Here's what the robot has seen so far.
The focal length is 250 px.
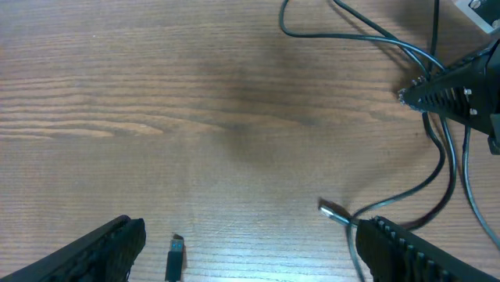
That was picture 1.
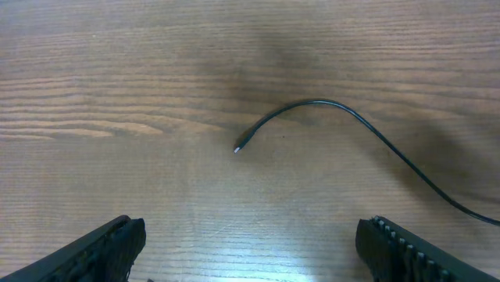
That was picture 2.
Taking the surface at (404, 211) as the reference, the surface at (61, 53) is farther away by 5.9 cm.
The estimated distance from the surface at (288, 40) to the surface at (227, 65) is 8.2 cm.
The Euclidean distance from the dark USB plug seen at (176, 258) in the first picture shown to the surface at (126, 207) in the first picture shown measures 8.4 cm.
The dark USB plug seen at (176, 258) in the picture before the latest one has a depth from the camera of 25.8 cm.
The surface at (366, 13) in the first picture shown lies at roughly 31.4 cm from the camera.
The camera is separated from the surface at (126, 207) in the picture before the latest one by 28.6 cm.
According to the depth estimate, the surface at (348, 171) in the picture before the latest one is 28.0 cm from the camera.
